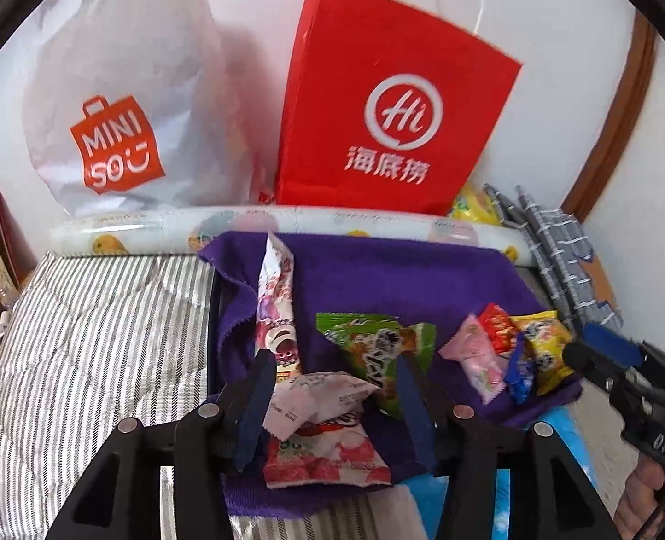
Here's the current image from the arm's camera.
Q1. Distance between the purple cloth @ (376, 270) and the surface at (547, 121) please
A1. Just about 18.9 in.

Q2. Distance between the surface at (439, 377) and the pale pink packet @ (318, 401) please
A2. Just about 4.6 in.

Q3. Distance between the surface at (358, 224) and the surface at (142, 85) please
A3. Just about 9.4 in.

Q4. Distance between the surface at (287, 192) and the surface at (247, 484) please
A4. Just about 10.8 in.

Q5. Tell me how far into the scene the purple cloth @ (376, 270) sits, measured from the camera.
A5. Depth: 11.1 in.

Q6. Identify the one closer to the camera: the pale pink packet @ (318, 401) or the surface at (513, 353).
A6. The pale pink packet @ (318, 401) is nearer the lens.

